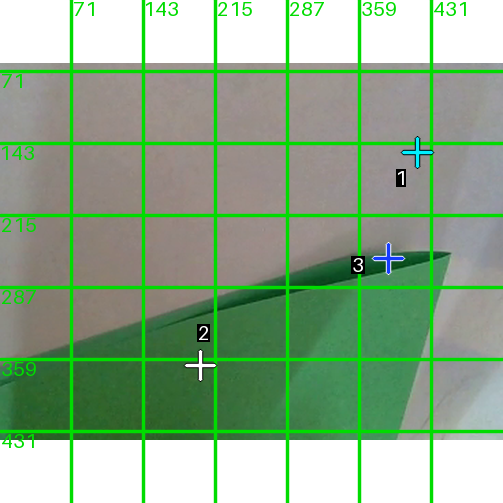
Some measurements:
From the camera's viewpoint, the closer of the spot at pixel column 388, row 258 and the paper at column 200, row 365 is the paper at column 200, row 365.
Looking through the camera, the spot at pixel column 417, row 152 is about 10.8 cm away.
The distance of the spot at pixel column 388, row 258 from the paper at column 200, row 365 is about 5.0 cm.
